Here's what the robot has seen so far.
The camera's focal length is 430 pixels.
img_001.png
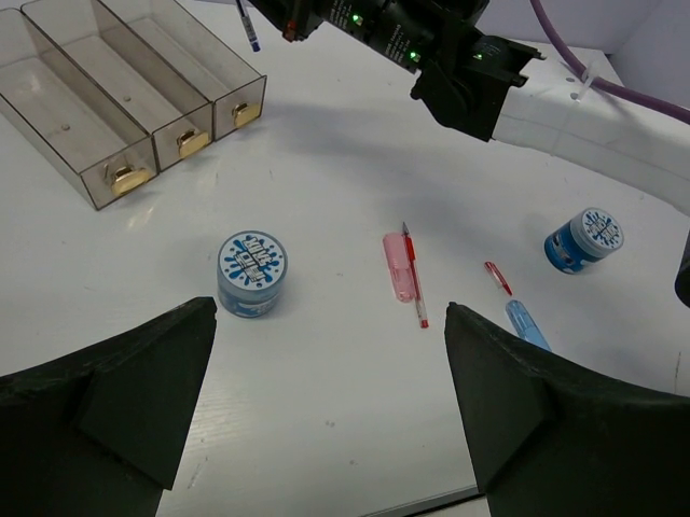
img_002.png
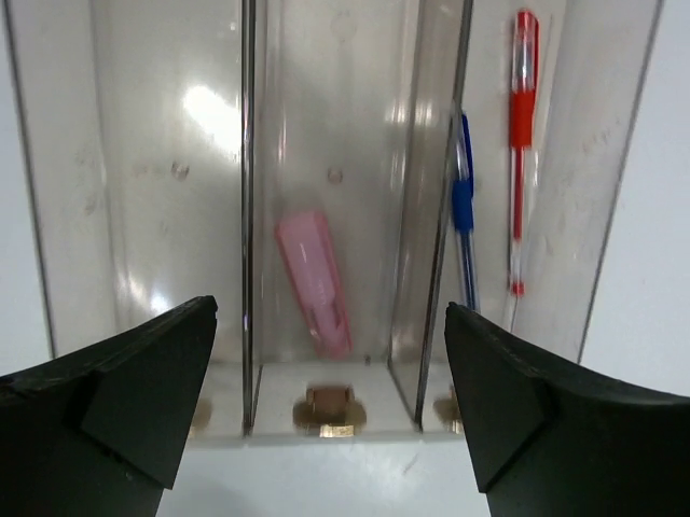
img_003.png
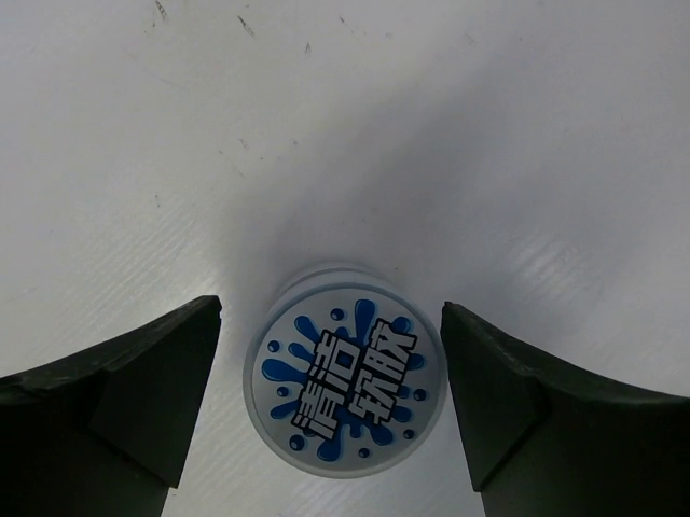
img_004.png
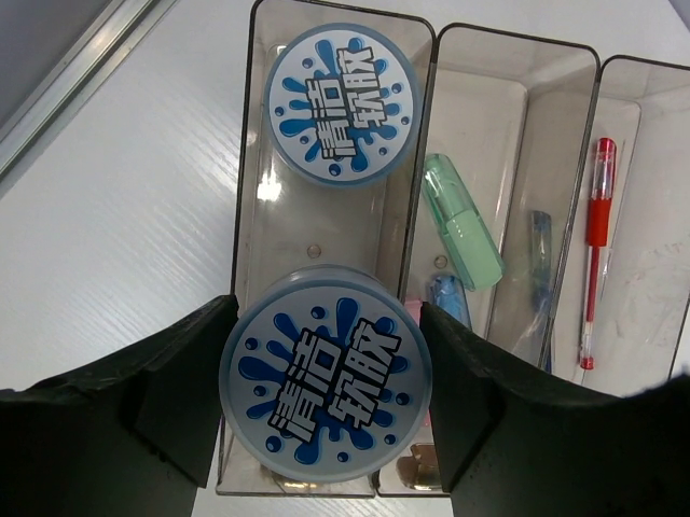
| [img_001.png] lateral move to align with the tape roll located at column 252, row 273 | 3.1 inches to the left |
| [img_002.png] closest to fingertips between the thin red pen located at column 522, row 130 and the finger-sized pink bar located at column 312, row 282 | the finger-sized pink bar |
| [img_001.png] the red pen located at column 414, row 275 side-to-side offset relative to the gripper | 3.4 inches to the right |
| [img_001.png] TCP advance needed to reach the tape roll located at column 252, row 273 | 6.0 inches |
